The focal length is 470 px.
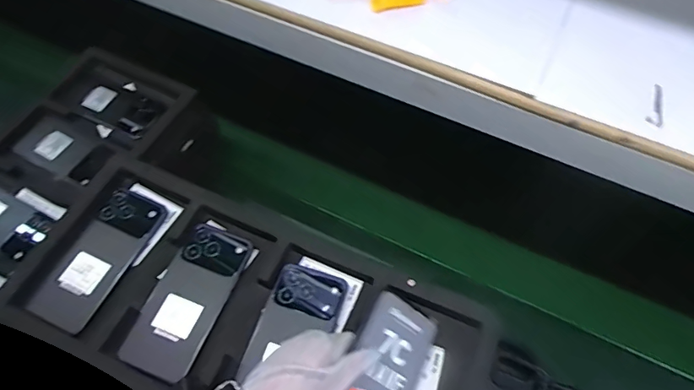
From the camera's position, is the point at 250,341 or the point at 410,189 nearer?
the point at 250,341

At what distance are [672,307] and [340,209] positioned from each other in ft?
1.90

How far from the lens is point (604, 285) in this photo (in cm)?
83.2

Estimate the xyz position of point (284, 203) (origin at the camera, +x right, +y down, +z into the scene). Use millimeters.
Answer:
(-112, 16, 854)

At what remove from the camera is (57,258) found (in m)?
0.52

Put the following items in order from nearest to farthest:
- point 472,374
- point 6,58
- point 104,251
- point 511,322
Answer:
point 472,374 → point 104,251 → point 511,322 → point 6,58

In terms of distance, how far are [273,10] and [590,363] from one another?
741 mm

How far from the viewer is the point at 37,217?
0.65 metres

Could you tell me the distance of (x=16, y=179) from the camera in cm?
67.4

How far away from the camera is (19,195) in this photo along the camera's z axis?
66.6 centimetres

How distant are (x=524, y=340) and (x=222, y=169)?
1.973 ft

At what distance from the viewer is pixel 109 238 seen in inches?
20.90

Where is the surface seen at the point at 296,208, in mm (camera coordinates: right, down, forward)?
(-92, 26, 866)

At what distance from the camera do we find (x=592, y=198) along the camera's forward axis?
83.1 centimetres

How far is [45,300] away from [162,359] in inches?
5.74

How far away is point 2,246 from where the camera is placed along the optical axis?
2.054ft

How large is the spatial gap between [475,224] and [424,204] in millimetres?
106

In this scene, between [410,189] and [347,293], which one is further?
[410,189]

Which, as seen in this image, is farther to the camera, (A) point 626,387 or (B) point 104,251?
(A) point 626,387

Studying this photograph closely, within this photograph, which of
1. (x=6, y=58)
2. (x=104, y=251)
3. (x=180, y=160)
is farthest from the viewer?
(x=6, y=58)

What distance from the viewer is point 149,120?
745 mm

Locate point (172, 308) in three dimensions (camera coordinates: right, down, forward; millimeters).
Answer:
(-183, 119, 496)

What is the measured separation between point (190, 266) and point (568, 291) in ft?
2.21
